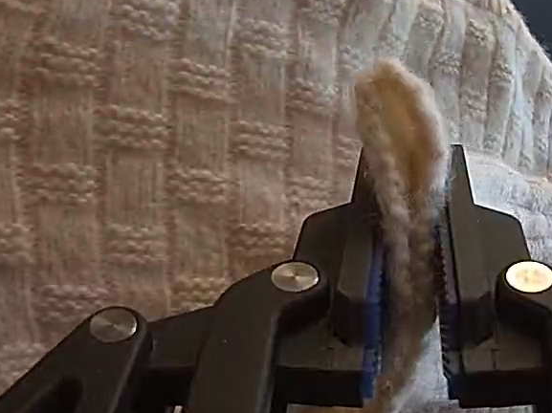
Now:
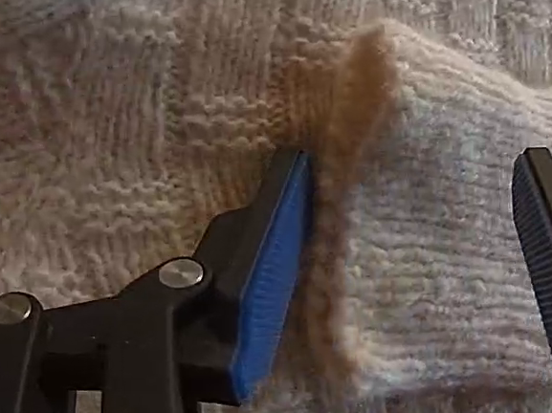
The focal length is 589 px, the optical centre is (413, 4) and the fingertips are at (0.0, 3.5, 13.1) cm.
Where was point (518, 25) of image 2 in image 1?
[254, 55]
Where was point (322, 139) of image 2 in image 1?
[60, 136]
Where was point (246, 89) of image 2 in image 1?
out of view
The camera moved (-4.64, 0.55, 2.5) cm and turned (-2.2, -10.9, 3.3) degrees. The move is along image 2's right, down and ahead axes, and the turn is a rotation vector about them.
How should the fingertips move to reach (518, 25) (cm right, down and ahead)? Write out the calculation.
In image 1: (254, 55)
Lens distortion: small
With the camera's turn undone = (254, 55) rotated by (2.2, 10.9, -3.3) degrees = (372, 37)
Shift in x = 372 − 518 = -146 px
Pixels from centre = 372 − 413 = -41 px
Depth = (focal length × move right − pixels from centre × move ahead) ÷ shift = (589 × (-4.64) − (-41) × 2.5) ÷ (-146) = (-2732.96 − (-102.5)) ÷ (-146) = -2630.46 ÷ (-146) = 18.0 cm
Right of the camera = (x − centre x) × depth ÷ focal length = (518 − 413) × 18.0 ÷ 589 = 3.2 cm
Down from the camera = (y − centre y) × depth ÷ focal length = (25 − 4) × 18.0 ÷ 589 = 0.6 cm
From the fingertips = (right, down, depth) − fingertips = (3.2, 0.6, 18.0) − (0.0, 3.5, 13.1) = (3.2, -2.9, 4.9) cm
Would the fingertips close on that exact spot? no
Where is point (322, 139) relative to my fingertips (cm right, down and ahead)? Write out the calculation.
In image 1: (60, 136)
Lens distortion: too large to triangulate
Depth by eye ≈ 12.3 cm
Right of the camera = (x − centre x) × depth ÷ focal length = (322 − 413) × 12.3 ÷ 589 = -1.9 cm
Down from the camera = (y − centre y) × depth ÷ focal length = (139 − 4) × 12.3 ÷ 589 = 2.8 cm
From the fingertips = (right, down, depth) − fingertips = (-1.9, 2.8, 12.3) − (0.0, 3.5, 13.1) = (-1.9, -0.7, -0.8) cm
Would the fingertips close on that exact spot? yes
